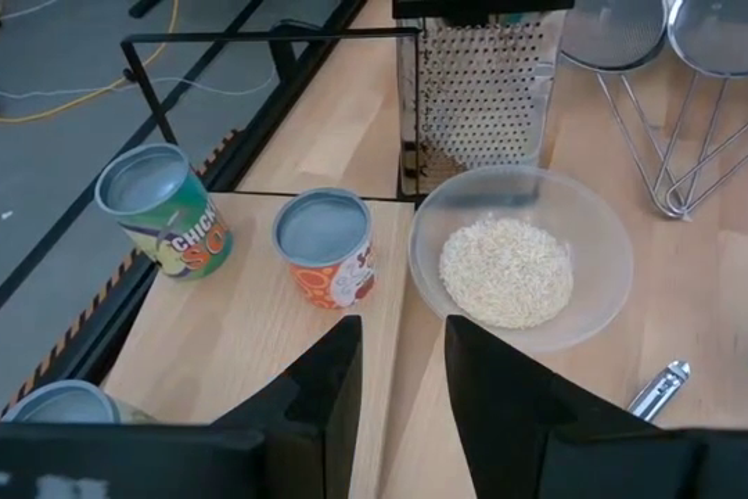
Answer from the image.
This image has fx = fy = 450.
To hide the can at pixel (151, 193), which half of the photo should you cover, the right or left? left
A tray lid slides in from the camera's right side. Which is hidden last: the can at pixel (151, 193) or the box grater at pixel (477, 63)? the can
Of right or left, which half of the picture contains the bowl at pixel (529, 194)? right
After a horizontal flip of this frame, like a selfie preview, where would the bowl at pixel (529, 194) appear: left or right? left
